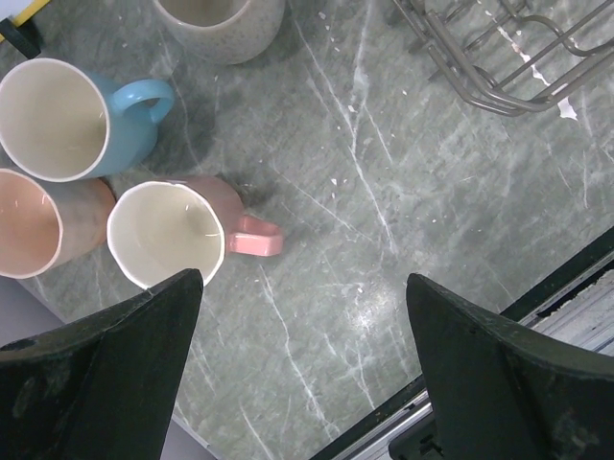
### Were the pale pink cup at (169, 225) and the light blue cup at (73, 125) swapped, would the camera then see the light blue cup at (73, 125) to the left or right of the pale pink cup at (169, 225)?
right

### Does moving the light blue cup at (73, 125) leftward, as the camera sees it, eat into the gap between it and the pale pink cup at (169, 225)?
no

